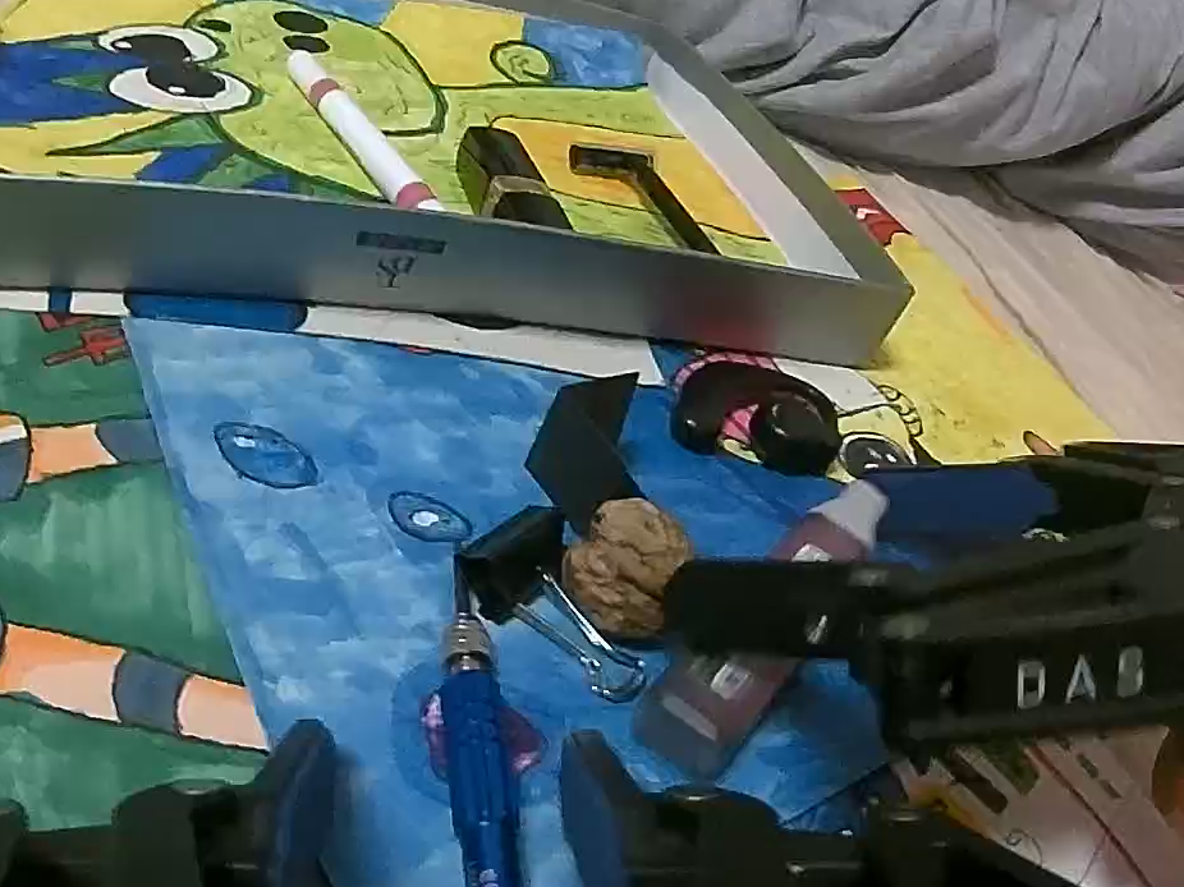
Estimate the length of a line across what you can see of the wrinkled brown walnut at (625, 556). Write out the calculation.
Physical size ~ 3.1 cm
Edges: (599, 633), (646, 499)
Size in pixels = sqrt((646 - 599)**2 + (633 - 499)**2) = 142 px
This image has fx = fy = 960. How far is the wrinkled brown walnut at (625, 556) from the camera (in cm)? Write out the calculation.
Depth = focal length * physical size / size in pixels = 960 * 3.1 / 142 = 21.0 cm
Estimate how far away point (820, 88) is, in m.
0.457
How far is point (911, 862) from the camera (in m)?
0.081
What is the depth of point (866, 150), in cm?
49.1
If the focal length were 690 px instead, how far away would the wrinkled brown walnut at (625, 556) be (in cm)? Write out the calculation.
Depth = focal length * physical size / size in pixels = 690 * 3.1 / 142 = 15.1 cm
